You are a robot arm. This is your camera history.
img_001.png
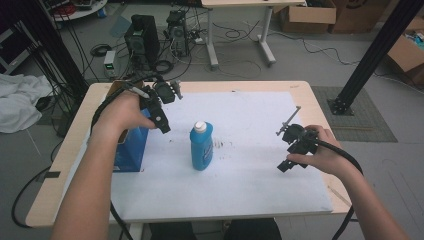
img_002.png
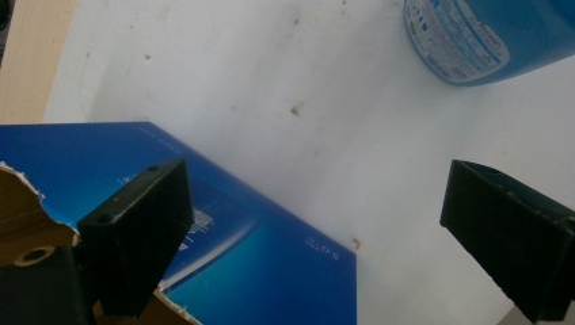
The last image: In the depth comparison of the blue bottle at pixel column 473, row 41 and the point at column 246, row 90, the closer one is the blue bottle at pixel column 473, row 41.
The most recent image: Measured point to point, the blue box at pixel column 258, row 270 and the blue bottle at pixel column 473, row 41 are 17.6 cm apart.
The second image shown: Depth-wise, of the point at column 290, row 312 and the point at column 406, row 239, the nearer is the point at column 290, row 312.
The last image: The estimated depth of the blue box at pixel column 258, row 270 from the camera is 18.3 cm.
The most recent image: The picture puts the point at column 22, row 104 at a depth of 33.1 cm.
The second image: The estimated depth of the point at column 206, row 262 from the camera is 16.5 cm.
